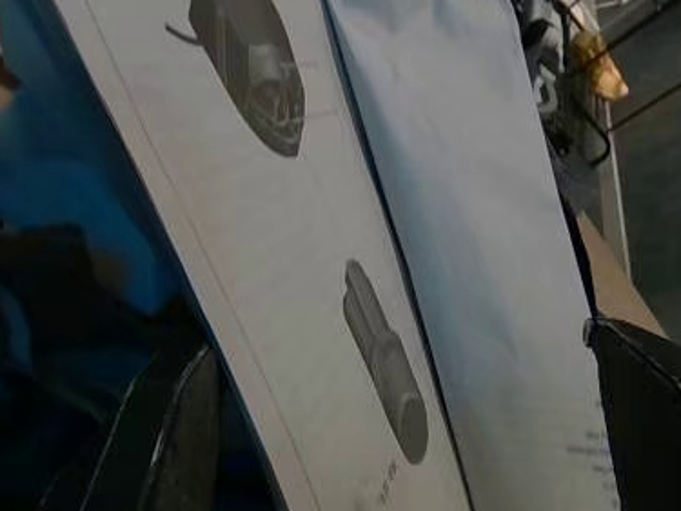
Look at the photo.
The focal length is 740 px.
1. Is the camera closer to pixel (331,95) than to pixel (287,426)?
no
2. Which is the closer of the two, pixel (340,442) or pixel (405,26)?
pixel (340,442)
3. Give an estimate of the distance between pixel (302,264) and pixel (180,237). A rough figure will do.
4 cm
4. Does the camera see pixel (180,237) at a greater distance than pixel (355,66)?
no
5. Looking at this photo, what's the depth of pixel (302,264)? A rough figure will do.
14 cm
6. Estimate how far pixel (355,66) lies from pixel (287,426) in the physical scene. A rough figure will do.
11 cm
